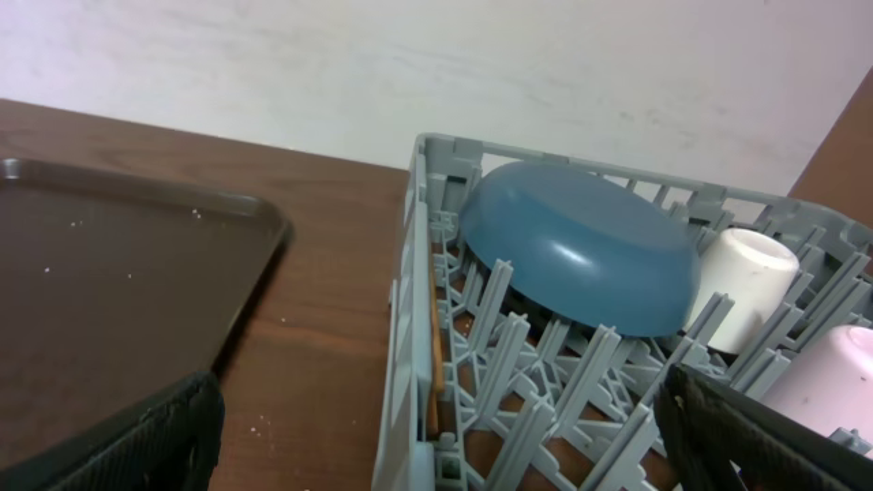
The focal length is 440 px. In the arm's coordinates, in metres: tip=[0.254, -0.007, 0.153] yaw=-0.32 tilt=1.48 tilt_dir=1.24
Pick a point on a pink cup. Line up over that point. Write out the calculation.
Pink cup: at (820, 393)
Spot straight below the gripper: below the image
Offset right in the image ≈ 0.239 m
Offset up in the image ≈ 0.113 m
Image right, in the arm's axes = (cos(yaw), sin(yaw)) = (cos(-0.32), sin(-0.32)) = (0.949, -0.315)
Image up, in the arm's axes = (-sin(yaw), cos(yaw)) = (0.315, 0.949)
Move = offset right × image right + offset up × image up = 0.239 × (0.949, -0.315) + 0.113 × (0.315, 0.949) = (0.262, 0.032) m
Target = tip + move = (0.254, -0.007) + (0.262, 0.032) = (0.516, 0.025) m
Length of the move = √(0.262² + 0.032²) = 0.264 m
Lined up before moving (within 0.02 m)? 0.264 ≥ 0.02, so no
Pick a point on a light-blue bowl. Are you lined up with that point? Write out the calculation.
Light-blue bowl: at (602, 254)
Spot straight below the gripper: below the image
Offset right in the image ≈ 0.120 m
Offset up in the image ≈ 0.184 m
Image right, in the arm's axes = (cos(yaw), sin(yaw)) = (cos(-0.32), sin(-0.32)) = (0.949, -0.315)
Image up, in the arm's axes = (-sin(yaw), cos(yaw)) = (0.315, 0.949)
Move = offset right × image right + offset up × image up = 0.120 × (0.949, -0.315) + 0.184 × (0.315, 0.949) = (0.172, 0.137) m
Target = tip + move = (0.254, -0.007) + (0.172, 0.137) = (0.426, 0.130) m
Length of the move = √(0.172² + 0.137²) = 0.220 m
Lined up (within 0.02 m)? 0.220 ≥ 0.02, so no
